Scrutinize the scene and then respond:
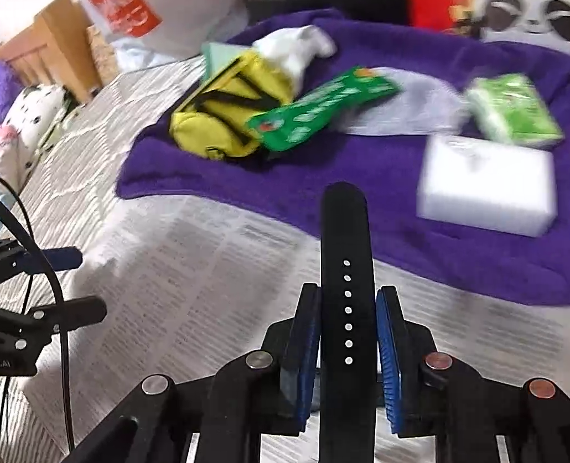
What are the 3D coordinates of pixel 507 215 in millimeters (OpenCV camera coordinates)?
(126, -8, 165)

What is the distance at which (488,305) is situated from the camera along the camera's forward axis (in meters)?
0.168

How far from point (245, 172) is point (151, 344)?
13.6 centimetres

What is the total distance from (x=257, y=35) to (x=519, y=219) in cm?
31.6

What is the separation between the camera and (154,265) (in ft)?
0.818

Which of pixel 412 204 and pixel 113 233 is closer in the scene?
pixel 412 204

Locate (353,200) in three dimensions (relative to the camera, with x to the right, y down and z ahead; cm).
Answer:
(2.8, -1.3, 13.9)

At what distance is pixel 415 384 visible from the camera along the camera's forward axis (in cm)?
7.1

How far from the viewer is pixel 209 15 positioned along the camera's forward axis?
0.360m

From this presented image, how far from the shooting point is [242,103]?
266 millimetres

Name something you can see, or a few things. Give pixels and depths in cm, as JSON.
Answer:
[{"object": "purple towel", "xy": [481, 253], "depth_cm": 15.2}, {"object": "black watch strap", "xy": [345, 331], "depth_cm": 11.2}]

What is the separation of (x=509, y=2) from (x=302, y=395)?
0.310 metres

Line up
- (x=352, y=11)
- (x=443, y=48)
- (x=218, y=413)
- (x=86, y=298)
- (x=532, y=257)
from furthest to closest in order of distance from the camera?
(x=352, y=11) > (x=443, y=48) > (x=86, y=298) > (x=532, y=257) > (x=218, y=413)

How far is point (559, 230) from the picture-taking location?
15.2cm

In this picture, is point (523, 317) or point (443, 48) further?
point (443, 48)

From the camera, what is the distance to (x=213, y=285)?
0.227 meters

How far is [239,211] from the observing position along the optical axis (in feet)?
0.824

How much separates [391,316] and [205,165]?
181mm
